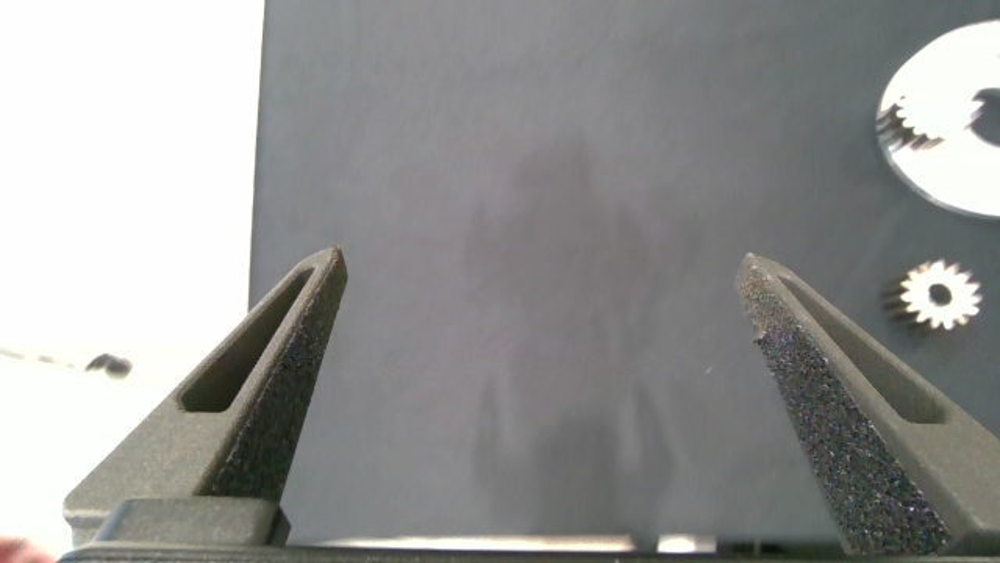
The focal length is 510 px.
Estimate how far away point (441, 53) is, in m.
0.430
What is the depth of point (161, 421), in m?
0.073
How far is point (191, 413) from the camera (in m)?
0.075
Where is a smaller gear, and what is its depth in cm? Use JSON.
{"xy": [939, 297], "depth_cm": 32.1}
